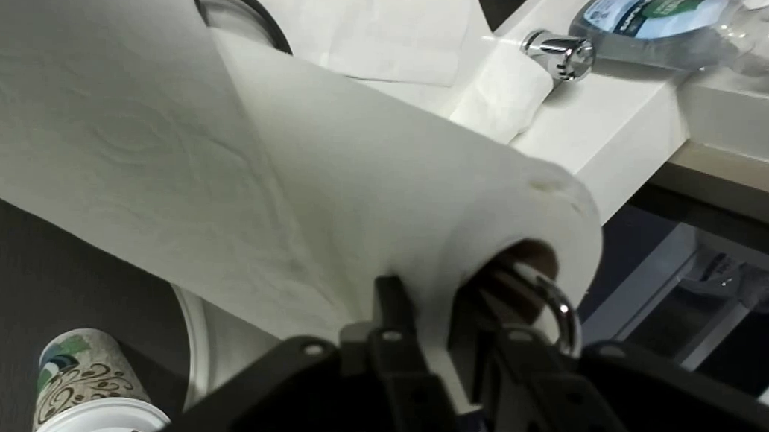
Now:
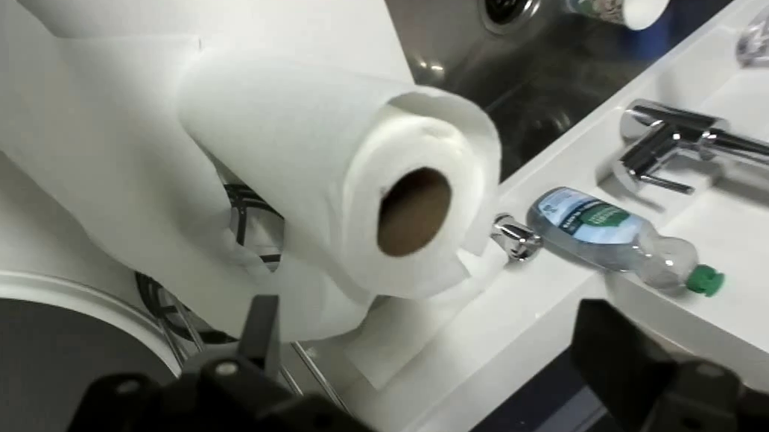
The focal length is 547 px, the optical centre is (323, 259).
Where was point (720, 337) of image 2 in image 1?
out of view
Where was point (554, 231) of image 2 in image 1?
[608, 40]
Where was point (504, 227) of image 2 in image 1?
[543, 45]
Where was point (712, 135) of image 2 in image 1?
out of view
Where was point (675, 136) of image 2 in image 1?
out of view
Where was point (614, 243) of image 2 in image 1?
[693, 30]
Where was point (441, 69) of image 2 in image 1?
out of view
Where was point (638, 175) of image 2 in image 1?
out of view
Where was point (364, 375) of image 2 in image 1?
hidden
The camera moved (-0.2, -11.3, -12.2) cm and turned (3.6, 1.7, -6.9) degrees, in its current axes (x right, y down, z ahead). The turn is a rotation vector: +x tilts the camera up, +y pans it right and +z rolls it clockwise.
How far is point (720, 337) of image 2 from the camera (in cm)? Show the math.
Match in image 1: out of view, so can't triangulate
Estimated depth: about 59.5 cm
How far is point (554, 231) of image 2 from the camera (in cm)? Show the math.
Match in image 1: (608, 40)
Lens distortion: small
Corrected for the turn = (608, 40) rotated by (-3.6, -1.7, 6.9) degrees = (603, 115)
Disparity in y = 115 - 231 = -116 px
Pixels from centre = 115 - 259 = -144 px
Depth = (focal length * move down - pixels from centre * move ahead) / disparity = (547 * (-11.3) - (-144) * (-12.2)) / (-116) = (-6181.1 - 1756.8) / (-116) = -7937.9 / (-116) = 68.4 cm
